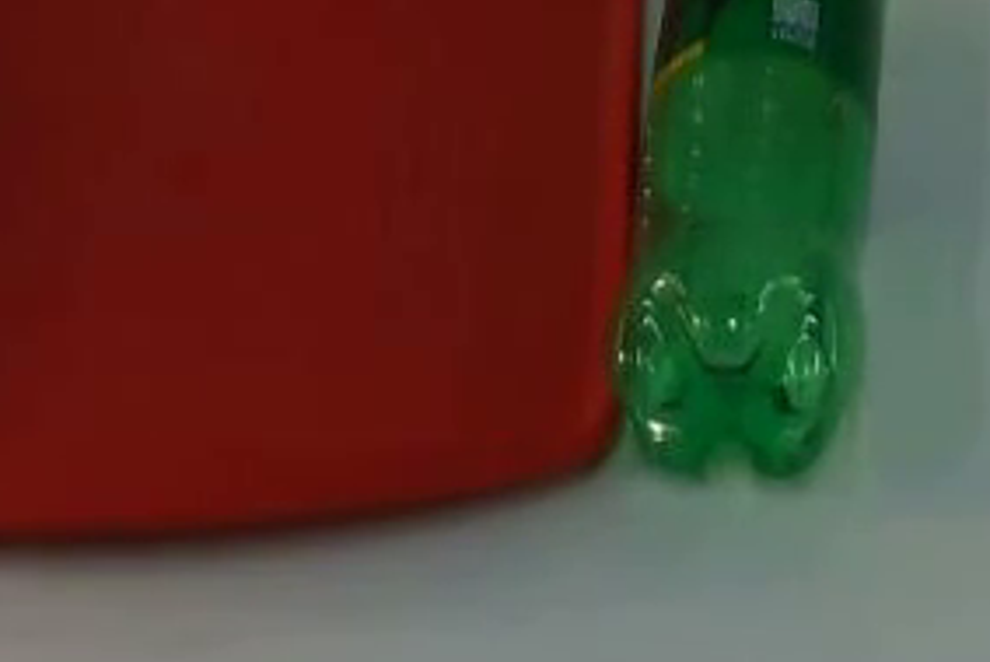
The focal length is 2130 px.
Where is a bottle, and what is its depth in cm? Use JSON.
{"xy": [736, 331], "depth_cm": 48.1}
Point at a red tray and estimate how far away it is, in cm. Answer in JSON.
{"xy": [169, 173], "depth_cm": 60.0}
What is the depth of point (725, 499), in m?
0.512
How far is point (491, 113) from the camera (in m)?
0.609
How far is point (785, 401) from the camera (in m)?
0.487
